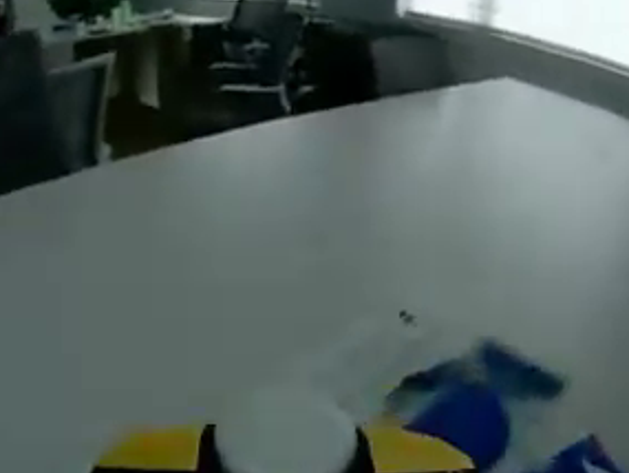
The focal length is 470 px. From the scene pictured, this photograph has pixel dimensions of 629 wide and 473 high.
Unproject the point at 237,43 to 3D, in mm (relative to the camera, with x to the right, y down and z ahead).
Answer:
(-478, -1184, 2686)

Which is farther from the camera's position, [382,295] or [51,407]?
[382,295]

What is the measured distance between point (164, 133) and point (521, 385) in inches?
121.66

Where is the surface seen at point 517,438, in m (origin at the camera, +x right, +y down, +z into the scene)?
(0.163, 0.165, 0.329)

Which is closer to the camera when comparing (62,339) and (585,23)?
(62,339)

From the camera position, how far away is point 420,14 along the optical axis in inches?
101.29

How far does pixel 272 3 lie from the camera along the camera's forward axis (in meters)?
2.699

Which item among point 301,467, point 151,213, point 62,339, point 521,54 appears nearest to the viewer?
point 301,467

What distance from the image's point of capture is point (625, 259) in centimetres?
56.3

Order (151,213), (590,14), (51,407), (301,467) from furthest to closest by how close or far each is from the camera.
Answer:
(590,14) > (151,213) > (51,407) > (301,467)

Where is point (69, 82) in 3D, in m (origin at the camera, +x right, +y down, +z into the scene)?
(-0.607, -0.371, 1.000)

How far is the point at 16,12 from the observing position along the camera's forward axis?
3914mm

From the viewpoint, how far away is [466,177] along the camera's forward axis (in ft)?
2.532

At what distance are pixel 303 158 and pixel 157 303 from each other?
43.1cm

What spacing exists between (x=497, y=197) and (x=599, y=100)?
177.1 centimetres

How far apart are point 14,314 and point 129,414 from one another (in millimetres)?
207

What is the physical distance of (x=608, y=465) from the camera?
29.0 cm

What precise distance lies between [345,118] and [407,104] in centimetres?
22.0

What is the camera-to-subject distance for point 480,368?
0.399 metres

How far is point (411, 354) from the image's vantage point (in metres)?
0.427

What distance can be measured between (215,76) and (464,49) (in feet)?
4.740

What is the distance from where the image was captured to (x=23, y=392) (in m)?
0.354

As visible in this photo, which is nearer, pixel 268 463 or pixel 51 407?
pixel 268 463
